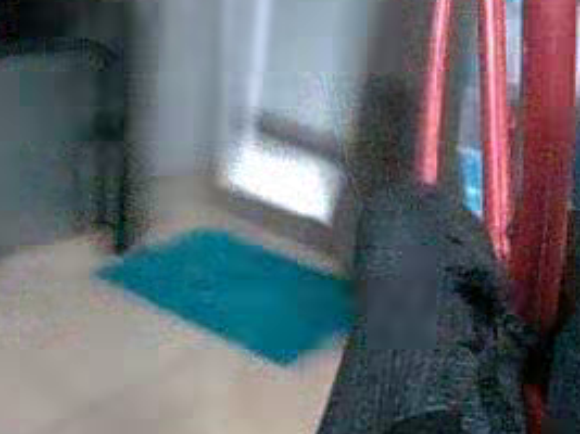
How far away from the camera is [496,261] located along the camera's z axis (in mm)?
75

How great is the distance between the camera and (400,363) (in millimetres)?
64

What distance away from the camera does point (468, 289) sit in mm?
70

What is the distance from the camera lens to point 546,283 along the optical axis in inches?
2.85

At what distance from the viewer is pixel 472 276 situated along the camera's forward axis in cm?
7.2
